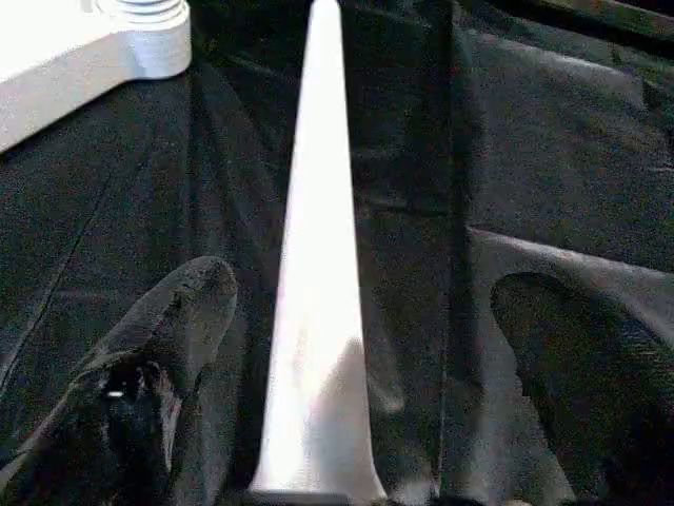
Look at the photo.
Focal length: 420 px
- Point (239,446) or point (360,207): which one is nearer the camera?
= point (239,446)
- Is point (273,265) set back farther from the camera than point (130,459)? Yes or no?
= yes
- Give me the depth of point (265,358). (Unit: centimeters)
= 18.4
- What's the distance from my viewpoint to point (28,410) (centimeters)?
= 15.9
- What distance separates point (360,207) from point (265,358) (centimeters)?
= 10.3
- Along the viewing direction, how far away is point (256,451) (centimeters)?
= 16.3
